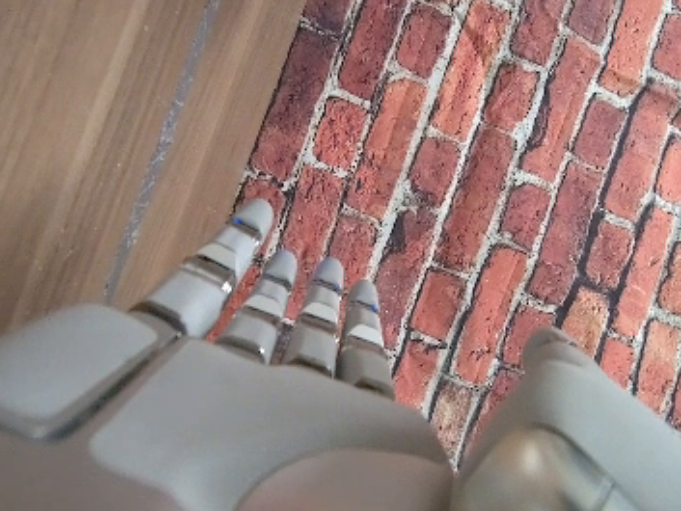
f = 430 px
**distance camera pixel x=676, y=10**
That's 59.7 cm.

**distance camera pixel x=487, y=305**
That's 59.4 cm.

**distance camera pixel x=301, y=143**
That's 57.1 cm.

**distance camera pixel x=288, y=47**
That's 55.0 cm.

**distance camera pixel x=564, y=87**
That's 58.8 cm.

